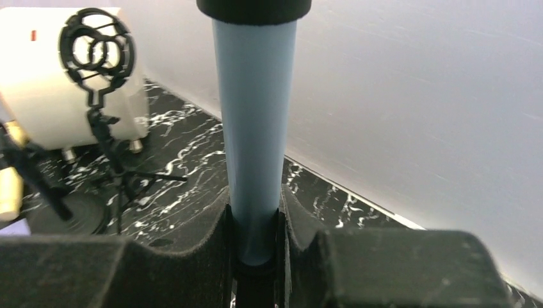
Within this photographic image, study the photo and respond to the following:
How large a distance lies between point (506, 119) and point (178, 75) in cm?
67.2

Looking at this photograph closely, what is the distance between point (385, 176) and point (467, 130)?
5.88 inches

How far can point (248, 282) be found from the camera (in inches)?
4.91

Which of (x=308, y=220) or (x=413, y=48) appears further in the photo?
(x=413, y=48)

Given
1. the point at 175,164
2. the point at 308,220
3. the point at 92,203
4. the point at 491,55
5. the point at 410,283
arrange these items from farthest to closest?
the point at 175,164, the point at 92,203, the point at 491,55, the point at 308,220, the point at 410,283

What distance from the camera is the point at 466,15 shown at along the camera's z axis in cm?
31.7

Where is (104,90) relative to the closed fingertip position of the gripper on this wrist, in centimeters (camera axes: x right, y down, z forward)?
(-20.4, -10.1, 19.7)

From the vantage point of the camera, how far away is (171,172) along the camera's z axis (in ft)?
1.795

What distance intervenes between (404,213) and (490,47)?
29.2cm

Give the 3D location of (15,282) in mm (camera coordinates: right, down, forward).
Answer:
(-28, 14, 30)

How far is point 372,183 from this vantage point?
513mm

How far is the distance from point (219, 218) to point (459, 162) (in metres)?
0.424

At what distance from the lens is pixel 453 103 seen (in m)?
0.369

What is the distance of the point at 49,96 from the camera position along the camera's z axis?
0.418m

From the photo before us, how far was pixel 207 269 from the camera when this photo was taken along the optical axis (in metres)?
0.075

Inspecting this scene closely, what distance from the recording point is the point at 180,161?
0.570 meters

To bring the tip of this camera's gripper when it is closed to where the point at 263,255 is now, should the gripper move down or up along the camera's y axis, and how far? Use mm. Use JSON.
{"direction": "down", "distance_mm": 25}

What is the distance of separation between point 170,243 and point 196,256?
12 mm

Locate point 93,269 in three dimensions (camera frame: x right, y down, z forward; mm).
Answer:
(-21, 13, 32)

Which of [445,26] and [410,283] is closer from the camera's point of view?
[410,283]

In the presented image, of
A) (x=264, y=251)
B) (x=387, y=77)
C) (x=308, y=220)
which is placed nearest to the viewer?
(x=308, y=220)

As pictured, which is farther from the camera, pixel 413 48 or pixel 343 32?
pixel 343 32

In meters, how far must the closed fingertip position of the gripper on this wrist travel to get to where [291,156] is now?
0.447

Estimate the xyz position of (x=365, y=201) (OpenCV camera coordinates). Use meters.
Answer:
(0.178, 0.084, 0.525)

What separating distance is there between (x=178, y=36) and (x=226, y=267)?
0.651m

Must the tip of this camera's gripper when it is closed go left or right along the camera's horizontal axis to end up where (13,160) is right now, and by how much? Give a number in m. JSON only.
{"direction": "left", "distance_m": 0.277}

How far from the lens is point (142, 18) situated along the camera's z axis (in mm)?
680
